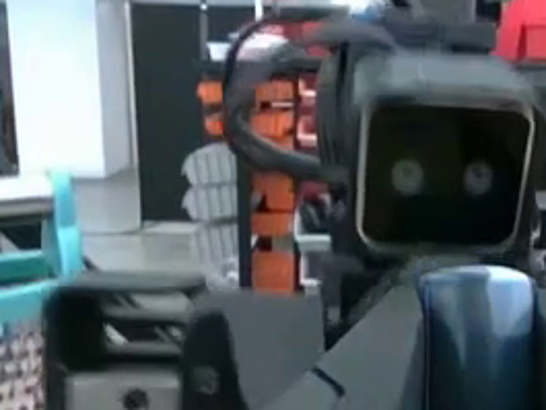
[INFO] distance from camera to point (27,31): 5.00 m.
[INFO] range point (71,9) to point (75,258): 4.91 m.
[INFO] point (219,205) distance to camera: 2.63 m.
